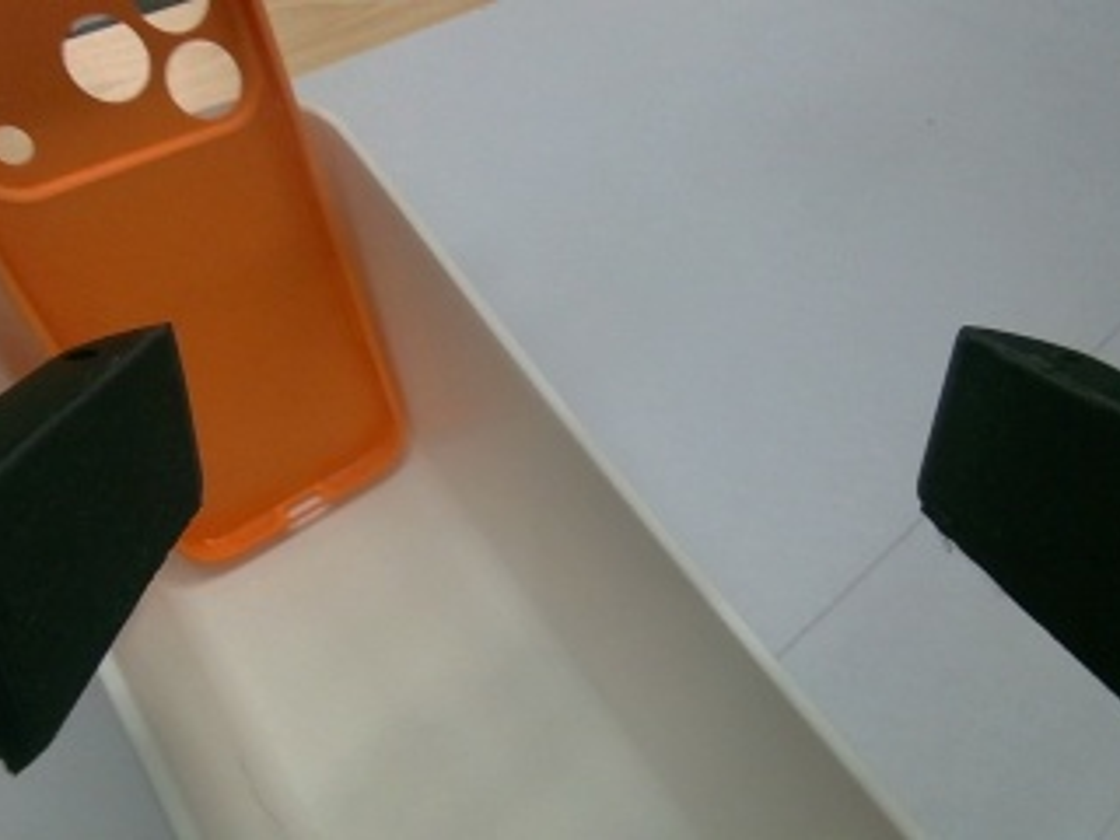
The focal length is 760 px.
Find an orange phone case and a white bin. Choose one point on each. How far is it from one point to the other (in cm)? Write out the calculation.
Orange phone case: pixel (190, 264), depth ≈ 18.5 cm
White bin: pixel (505, 701), depth ≈ 21.3 cm
Offset across the image ≈ 14.0 cm
Depth offset = 21.3 - 18.5 = 2.8 cm
Straight-line distance = √(offset across the image² + depth offset²) = √(14.0² + 2.8²) = 14.3 cm
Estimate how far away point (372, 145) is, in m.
0.312
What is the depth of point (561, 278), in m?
0.291
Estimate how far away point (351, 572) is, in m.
0.226
